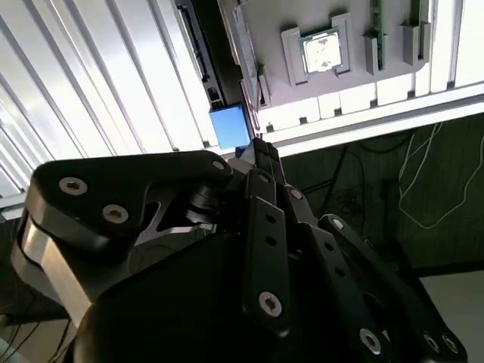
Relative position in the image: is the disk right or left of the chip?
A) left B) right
A)
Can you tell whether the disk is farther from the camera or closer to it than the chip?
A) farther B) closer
B)
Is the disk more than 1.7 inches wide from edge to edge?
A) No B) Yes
A)
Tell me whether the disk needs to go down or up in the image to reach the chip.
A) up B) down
A)
